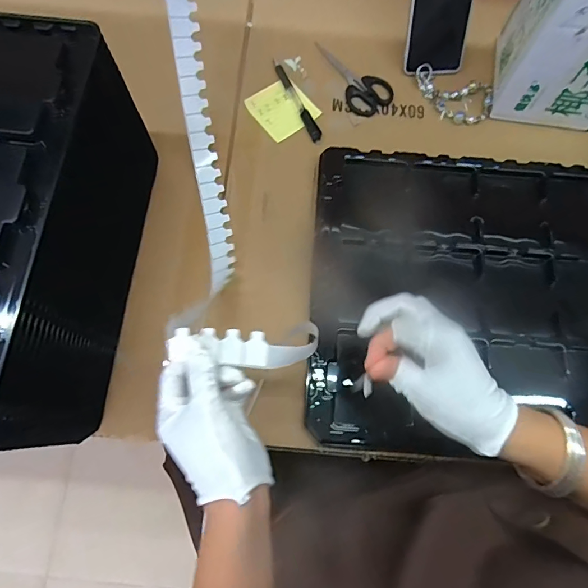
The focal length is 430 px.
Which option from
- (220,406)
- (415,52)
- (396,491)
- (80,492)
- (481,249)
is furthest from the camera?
(80,492)

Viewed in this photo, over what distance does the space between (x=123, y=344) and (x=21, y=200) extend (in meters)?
0.20

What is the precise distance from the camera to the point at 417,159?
519 millimetres

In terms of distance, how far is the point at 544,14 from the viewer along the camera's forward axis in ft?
1.50

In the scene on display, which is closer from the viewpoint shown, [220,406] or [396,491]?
[220,406]

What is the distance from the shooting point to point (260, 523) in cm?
32.6

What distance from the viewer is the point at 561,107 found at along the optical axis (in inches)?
21.07

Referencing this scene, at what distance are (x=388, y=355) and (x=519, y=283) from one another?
235mm

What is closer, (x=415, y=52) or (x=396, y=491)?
(x=396, y=491)

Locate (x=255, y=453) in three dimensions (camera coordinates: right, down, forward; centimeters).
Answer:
(-3.0, 12.4, 33.6)

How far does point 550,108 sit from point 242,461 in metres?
0.55

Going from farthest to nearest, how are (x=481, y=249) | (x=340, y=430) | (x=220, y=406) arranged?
(x=481, y=249), (x=340, y=430), (x=220, y=406)

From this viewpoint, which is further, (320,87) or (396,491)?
(320,87)

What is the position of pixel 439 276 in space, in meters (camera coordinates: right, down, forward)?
(0.164, -0.019, 0.486)

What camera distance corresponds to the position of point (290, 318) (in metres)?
0.48

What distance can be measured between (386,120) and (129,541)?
1.24 metres

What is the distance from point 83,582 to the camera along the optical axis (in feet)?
3.66

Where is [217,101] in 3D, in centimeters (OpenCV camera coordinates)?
(-9.9, -24.9, 56.0)

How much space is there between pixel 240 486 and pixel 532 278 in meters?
0.39

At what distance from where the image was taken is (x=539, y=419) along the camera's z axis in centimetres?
33.0

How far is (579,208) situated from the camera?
507 millimetres

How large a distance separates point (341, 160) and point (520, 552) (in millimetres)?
414

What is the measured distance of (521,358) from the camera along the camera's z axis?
0.48m
